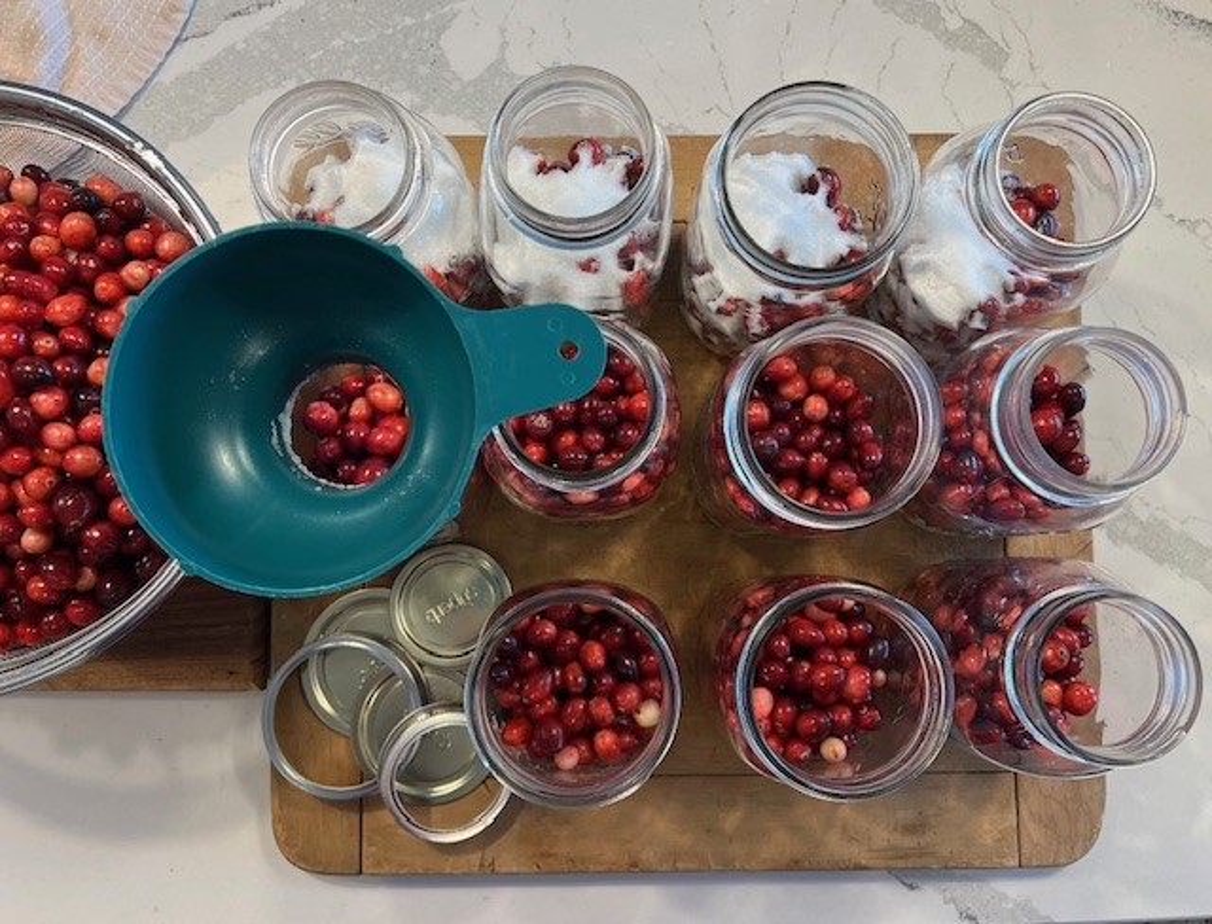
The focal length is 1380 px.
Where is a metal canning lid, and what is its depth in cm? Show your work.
Pixel: (277, 692)
Endpoints: (296, 786), (341, 635)
Size in the image = sqrt((341 - 296)^2 + (786 - 635)^2) = 158 px
True size: about 7.2 cm
Depth = focal length * true size / size in the image = 1380 * 7.2 / 158 = 62.9 cm
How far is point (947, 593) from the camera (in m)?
0.624
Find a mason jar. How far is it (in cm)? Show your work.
Pixel: (1015, 222)
Endpoints: (894, 328), (1133, 120)
Size in the image = sqrt((1133 - 894)^2 + (328 - 120)^2) = 317 px
True size: about 14.0 cm
Depth = focal length * true size / size in the image = 1380 * 14.0 / 317 = 60.9 cm
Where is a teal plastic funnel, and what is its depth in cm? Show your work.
Pixel: (250, 379)
Endpoints: (106, 447), (599, 334)
Size in the image = sqrt((599 - 106)^2 + (447 - 334)^2) = 506 px
True size: about 19.7 cm
Depth = focal length * true size / size in the image = 1380 * 19.7 / 506 = 53.7 cm
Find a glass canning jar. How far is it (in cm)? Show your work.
Pixel: (1061, 665)
Endpoints: (909, 593), (1190, 726)
Size in the image = sqrt((1190 - 909)^2 + (726 - 593)^2) = 311 px
True size: about 13.5 cm
Depth = focal length * true size / size in the image = 1380 * 13.5 / 311 = 59.9 cm
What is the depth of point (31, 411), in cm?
58.6
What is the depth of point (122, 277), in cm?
60.9
